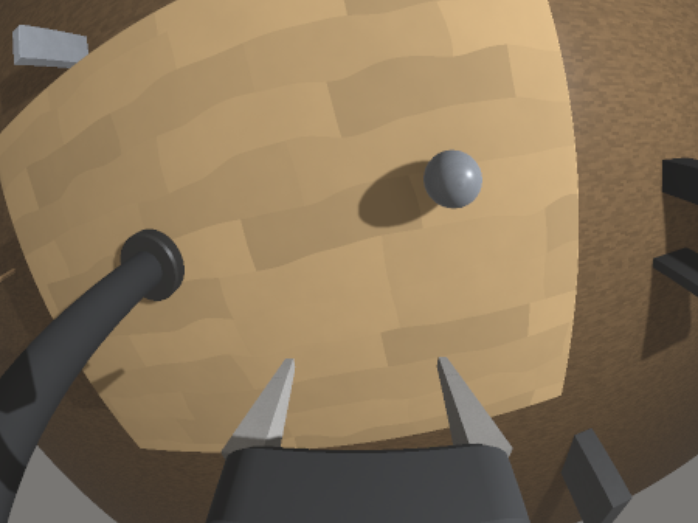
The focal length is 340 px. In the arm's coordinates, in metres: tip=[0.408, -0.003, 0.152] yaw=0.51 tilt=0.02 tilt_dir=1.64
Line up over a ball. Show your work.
Ball: at (453, 179)
Spot straight below the gripper: (362, 225)
Error right in the picture ≈ 0.081 m
Error up in the picture ≈ 0.058 m
Picture right, in the arm's axes = (cos(yaw), sin(yaw)) = (cos(0.51), sin(0.51)) = (0.873, 0.488)
Picture up, in the arm's axes = (-sin(yaw), cos(yaw)) = (-0.488, 0.873)
Move = error right * picture right + error up * picture up = 0.081 * (0.873, 0.488) + 0.058 * (-0.488, 0.873) = (0.042, 0.090) m
Goal = tip + move = (0.408, -0.003) + (0.042, 0.090) = (0.450, 0.087) m
Distance to move = sqrt(0.042^2 + 0.090^2) = 0.099 m
Lined up already (within 0.02 m)? 0.099 >= 0.02, so no
